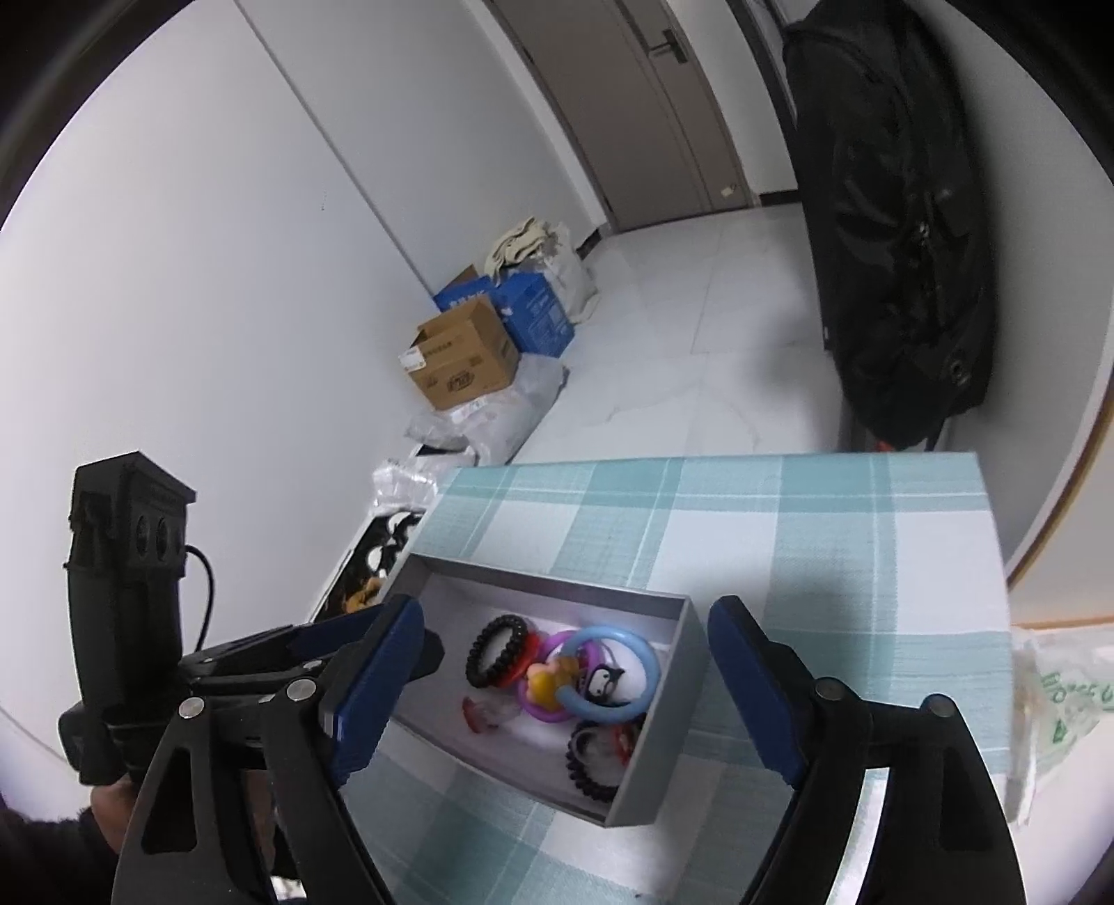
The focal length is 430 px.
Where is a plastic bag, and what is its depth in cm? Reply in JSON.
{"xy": [496, 422], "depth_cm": 108.4}
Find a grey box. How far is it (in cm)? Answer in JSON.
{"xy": [461, 598], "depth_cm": 29.0}
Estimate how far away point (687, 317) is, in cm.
125.7
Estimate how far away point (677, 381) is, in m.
1.066
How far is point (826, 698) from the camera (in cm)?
6.3
